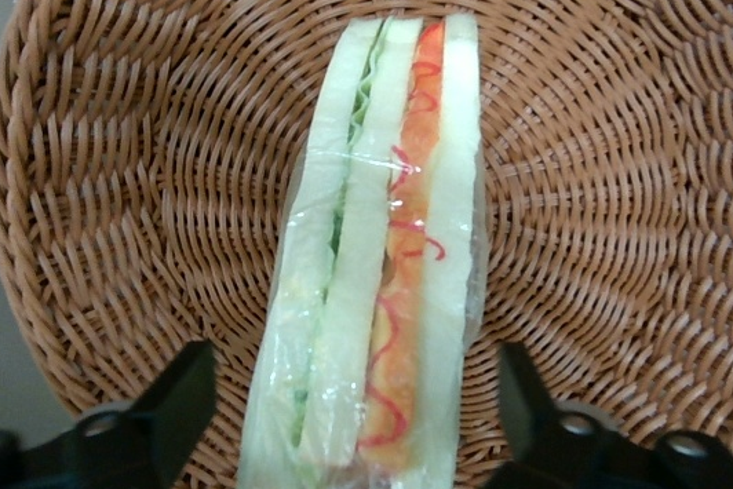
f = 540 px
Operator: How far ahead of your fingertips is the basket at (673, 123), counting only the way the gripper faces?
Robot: 55 millimetres.
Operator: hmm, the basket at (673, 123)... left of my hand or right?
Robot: Right.
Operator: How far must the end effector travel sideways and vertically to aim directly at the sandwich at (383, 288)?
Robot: 8 millimetres right, 31 millimetres up.
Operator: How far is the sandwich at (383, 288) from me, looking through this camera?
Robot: 133 millimetres.
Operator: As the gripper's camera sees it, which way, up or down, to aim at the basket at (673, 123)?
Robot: Up.
